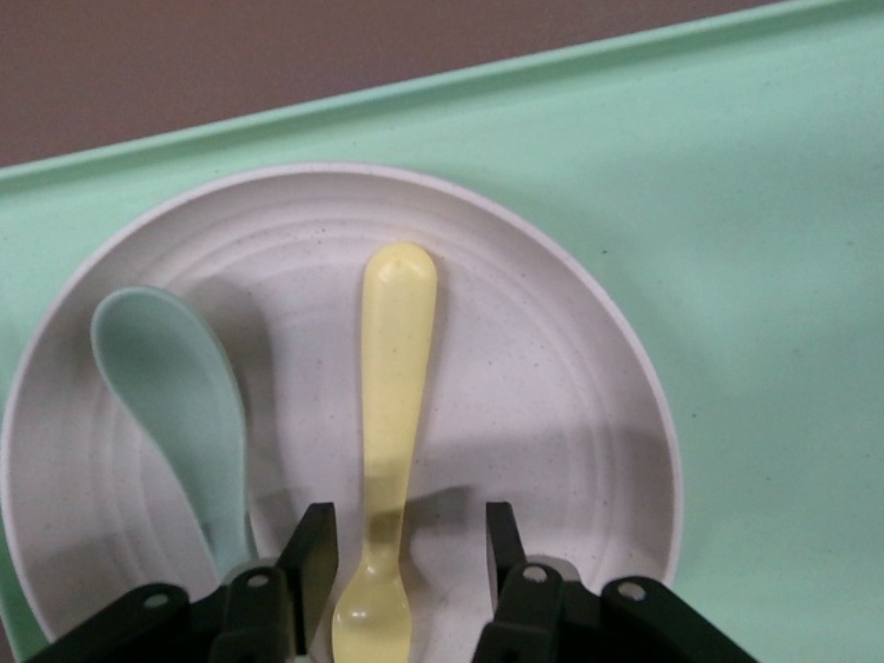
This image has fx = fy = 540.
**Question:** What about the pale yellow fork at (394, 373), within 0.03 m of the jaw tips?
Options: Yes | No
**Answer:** No

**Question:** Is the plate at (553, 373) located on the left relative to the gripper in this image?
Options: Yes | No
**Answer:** No

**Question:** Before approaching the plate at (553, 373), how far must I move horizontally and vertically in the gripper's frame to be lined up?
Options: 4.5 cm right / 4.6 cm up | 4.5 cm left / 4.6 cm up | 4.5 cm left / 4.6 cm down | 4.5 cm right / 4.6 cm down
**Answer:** 4.5 cm right / 4.6 cm up

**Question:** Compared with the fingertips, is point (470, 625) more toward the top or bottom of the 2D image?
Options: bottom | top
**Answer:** bottom

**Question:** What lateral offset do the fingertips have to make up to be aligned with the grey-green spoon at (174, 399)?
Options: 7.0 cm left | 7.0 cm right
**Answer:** 7.0 cm left

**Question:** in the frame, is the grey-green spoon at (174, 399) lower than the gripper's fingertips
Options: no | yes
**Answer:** no

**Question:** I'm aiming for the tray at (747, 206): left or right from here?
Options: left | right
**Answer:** right

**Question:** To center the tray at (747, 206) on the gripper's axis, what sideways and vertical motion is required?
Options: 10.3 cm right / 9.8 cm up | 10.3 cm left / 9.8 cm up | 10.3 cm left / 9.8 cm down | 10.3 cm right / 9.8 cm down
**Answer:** 10.3 cm right / 9.8 cm up

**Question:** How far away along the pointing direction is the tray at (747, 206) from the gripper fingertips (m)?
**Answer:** 0.008 m

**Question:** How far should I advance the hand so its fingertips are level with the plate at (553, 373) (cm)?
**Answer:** 1.0 cm

